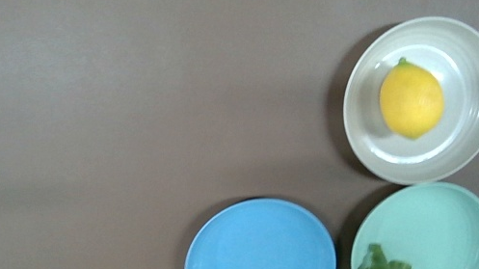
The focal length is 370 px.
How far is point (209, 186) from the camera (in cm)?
47.6
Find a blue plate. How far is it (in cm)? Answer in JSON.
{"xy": [257, 260], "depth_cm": 49.8}
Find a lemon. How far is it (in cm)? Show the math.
Pixel: (412, 104)
Opposite edges: (394, 132), (427, 71)
Apparent size = √((427 - 394)² + (132 - 71)²) = 69 px
Actual size ≈ 7.3 cm
Distance = focal length × actual size / apparent size = 370 × 7.3 / 69 = 39.1 cm
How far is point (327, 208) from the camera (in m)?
0.494
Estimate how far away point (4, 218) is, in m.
0.468
